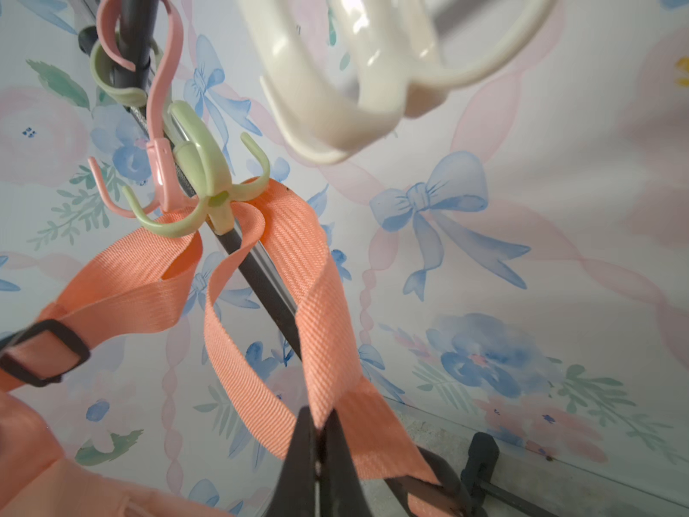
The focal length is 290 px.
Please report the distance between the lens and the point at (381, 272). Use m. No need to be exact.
0.44 m

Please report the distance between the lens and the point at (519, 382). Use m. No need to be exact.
0.39 m

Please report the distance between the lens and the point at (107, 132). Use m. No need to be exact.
0.48 m

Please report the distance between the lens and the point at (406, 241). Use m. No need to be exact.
0.38 m

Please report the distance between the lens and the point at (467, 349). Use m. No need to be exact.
0.42 m

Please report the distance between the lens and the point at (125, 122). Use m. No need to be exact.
0.50 m

